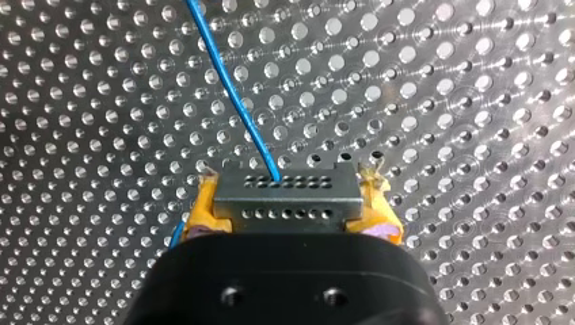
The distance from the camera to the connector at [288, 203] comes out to 0.116 metres.
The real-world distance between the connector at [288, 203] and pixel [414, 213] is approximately 0.169 metres.
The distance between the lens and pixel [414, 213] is 0.263 metres.
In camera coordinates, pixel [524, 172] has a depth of 0.239 metres.
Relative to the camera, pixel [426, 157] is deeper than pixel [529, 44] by 0.033 metres.
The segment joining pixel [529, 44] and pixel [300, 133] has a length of 0.135 metres.
